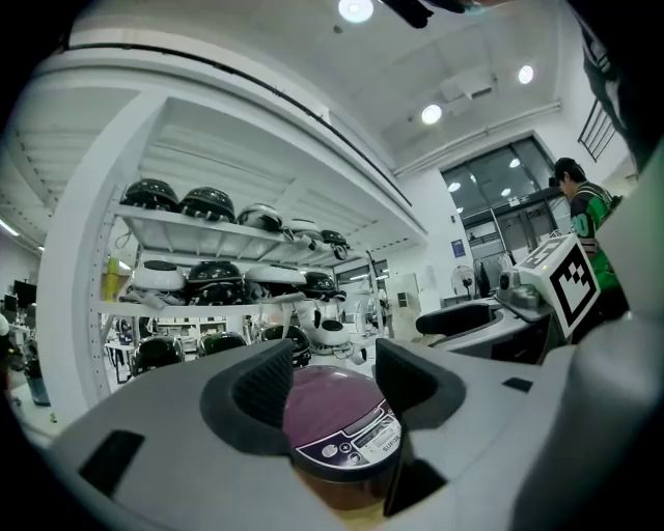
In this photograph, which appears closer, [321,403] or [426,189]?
[321,403]

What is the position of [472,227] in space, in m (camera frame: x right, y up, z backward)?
(3.878, 0.995, -3.545)

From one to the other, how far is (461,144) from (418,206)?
7.813 feet

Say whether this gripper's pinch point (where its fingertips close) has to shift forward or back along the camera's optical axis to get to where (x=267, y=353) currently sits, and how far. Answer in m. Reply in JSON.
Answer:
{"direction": "back", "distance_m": 0.023}

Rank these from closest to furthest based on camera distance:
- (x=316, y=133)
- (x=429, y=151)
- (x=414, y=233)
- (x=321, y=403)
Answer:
(x=321, y=403) → (x=316, y=133) → (x=414, y=233) → (x=429, y=151)

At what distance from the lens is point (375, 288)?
1.57m

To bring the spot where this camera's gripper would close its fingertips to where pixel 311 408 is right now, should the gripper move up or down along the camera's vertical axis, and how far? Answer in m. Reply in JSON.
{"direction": "down", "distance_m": 0.214}

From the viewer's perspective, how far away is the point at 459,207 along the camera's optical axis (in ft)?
12.17

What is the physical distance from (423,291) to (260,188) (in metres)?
4.25

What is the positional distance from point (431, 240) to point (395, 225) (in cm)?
194.6

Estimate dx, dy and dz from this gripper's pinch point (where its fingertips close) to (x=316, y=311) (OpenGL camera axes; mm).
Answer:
(-125, -259, -859)

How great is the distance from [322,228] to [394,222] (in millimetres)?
1423

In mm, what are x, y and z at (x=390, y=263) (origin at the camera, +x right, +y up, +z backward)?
(1719, -37, -4719)

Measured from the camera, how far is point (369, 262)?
162.3cm

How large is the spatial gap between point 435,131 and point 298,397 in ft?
20.43

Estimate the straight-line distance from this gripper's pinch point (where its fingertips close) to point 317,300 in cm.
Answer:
92.8

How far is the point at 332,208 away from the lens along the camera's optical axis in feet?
8.33

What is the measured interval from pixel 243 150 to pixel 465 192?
5393mm

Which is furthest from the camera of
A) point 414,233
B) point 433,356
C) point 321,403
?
point 414,233

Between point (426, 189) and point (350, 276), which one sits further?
point (350, 276)

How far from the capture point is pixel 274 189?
6.102ft

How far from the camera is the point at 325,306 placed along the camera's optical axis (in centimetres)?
101.6

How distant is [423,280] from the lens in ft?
13.04

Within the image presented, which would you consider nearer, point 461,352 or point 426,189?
point 461,352

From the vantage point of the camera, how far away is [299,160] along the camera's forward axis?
4.012 feet

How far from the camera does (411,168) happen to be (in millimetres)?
4250

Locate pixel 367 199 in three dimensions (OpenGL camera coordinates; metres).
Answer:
(0.426, 0.830, -1.953)
